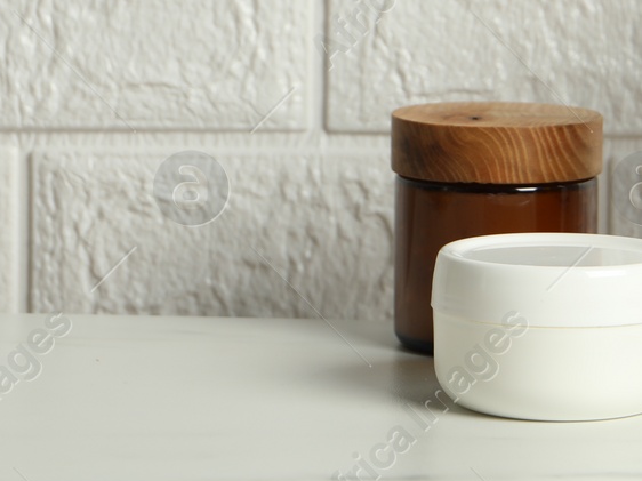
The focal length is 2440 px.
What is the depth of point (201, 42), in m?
0.86
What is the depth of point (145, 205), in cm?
86.6
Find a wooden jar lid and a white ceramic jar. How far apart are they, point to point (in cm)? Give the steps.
Wooden jar lid: pixel (498, 143), depth ≈ 77.0 cm
White ceramic jar: pixel (558, 323), depth ≈ 71.1 cm
Gap in the image plane ≈ 5.1 cm
Depth gap = 77.0 - 71.1 = 5.9 cm
Total distance = sqrt(gap in the image plane^2 + depth gap^2) = sqrt(5.1^2 + 5.9^2) = 7.8 cm
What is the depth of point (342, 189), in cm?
86.3
